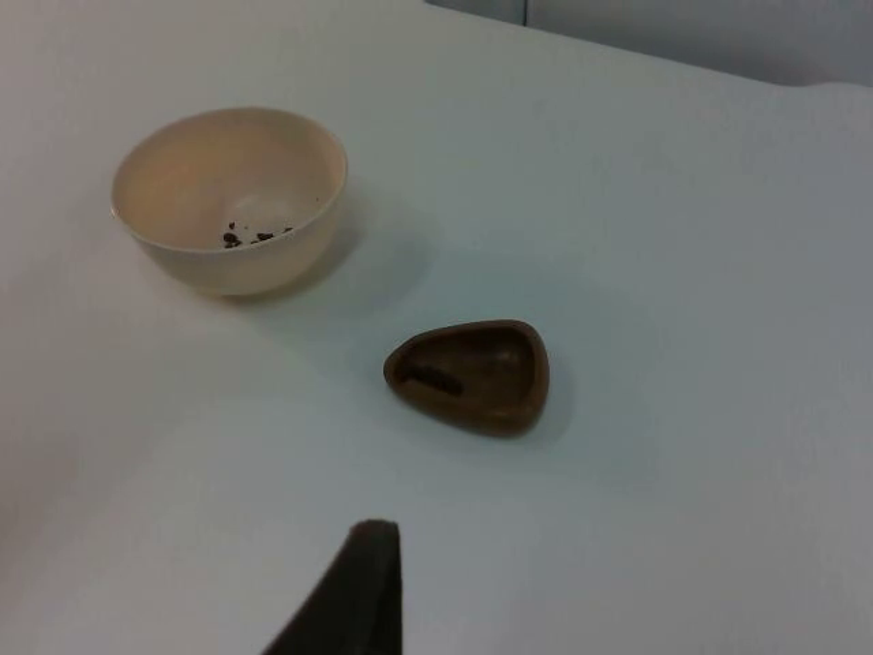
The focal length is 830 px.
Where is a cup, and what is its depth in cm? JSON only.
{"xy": [491, 370], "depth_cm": 49.3}
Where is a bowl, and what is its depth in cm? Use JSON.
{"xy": [225, 169], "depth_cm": 58.2}
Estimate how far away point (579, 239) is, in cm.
57.7
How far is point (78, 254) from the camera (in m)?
0.581
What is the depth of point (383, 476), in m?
0.455
